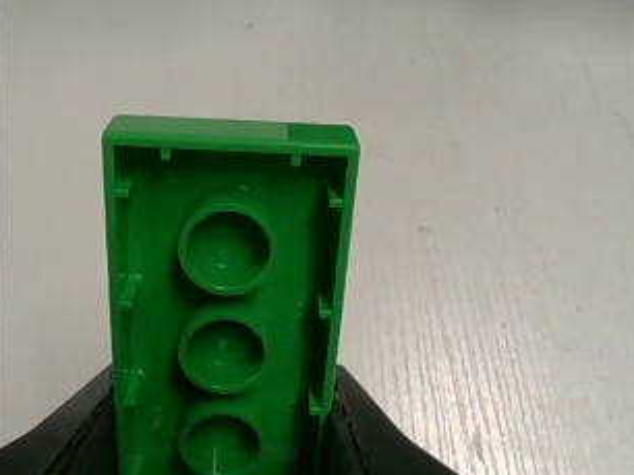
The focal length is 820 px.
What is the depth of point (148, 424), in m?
0.125
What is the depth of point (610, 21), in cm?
41.8
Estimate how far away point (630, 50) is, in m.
0.412
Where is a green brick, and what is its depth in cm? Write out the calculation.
Position in the image: (226, 214)
Edges: (112, 321), (337, 329)
Span in pixels = √((337 - 112)² + (329 - 321)²) = 225 px
Actual span ≈ 3.1 cm
Depth = focal length × actual span / span in pixels = 820 × 3.1 / 225 = 11.3 cm
